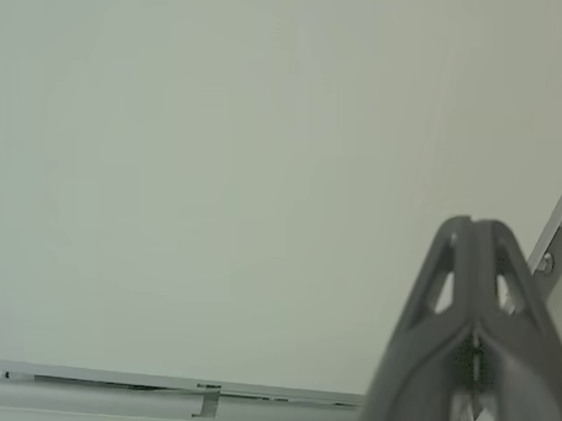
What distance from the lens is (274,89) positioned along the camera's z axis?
776 millimetres

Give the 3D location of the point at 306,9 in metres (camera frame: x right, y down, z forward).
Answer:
(0.032, -0.230, 0.719)

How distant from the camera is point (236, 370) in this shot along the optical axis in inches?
41.43

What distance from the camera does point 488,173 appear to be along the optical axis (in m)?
0.81

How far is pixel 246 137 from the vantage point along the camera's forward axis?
81.6 cm

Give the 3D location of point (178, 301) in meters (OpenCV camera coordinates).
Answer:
(-0.144, 0.136, 0.974)

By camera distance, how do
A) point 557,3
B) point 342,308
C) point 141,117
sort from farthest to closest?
1. point 342,308
2. point 141,117
3. point 557,3

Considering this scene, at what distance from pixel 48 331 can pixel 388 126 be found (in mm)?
594

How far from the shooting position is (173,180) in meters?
0.86

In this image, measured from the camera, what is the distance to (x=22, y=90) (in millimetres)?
790

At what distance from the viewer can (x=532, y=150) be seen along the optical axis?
782mm

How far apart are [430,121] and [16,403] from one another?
68.8cm

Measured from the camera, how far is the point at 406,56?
73.5 cm

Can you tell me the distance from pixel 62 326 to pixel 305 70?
0.54m

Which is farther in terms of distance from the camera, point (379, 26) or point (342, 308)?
point (342, 308)

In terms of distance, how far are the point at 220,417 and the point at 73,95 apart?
51.1 cm

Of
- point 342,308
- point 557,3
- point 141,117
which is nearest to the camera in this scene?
point 557,3

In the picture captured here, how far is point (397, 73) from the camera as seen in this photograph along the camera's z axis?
2.452ft

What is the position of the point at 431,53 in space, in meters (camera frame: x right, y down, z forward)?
(0.181, -0.194, 0.729)

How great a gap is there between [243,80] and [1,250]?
15.97 inches

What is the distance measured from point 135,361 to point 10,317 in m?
0.18

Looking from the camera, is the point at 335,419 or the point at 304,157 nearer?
the point at 304,157

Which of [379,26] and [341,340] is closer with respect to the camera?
[379,26]
